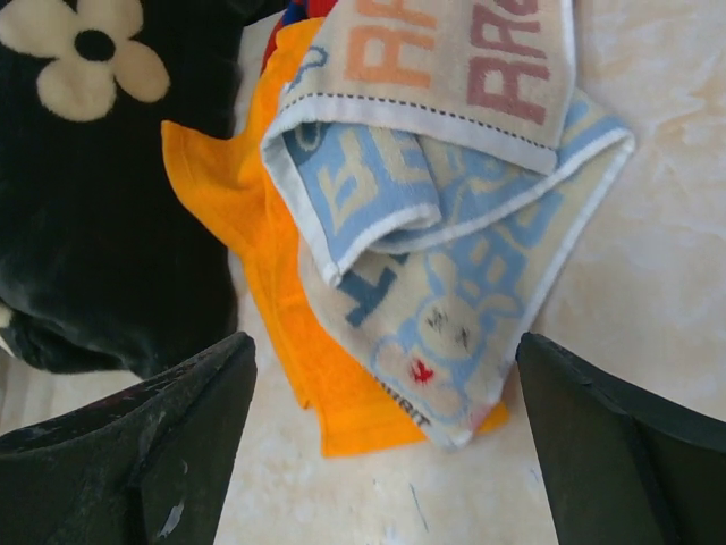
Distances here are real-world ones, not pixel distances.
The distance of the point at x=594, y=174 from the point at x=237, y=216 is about 23.7 centimetres.
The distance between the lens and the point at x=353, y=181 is 22.2 centimetres.
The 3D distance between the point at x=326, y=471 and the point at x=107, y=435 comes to 23.7 centimetres.
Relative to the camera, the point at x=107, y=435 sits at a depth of 7.8 centimetres.
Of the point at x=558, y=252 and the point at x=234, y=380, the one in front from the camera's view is the point at x=234, y=380.
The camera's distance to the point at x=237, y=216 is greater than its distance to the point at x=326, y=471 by 6.2 centimetres.
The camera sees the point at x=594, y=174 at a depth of 24.6 centimetres.
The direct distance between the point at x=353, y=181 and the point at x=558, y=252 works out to 11.3 centimetres.
